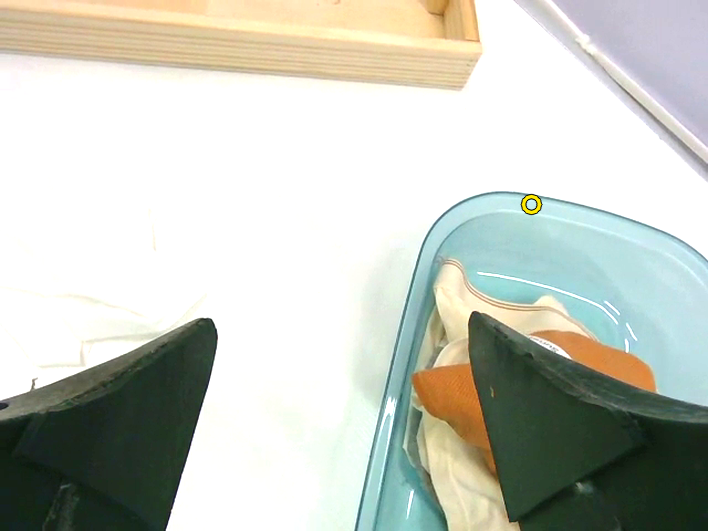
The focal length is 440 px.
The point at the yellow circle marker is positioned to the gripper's right.
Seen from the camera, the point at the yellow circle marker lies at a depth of 0.34 m.
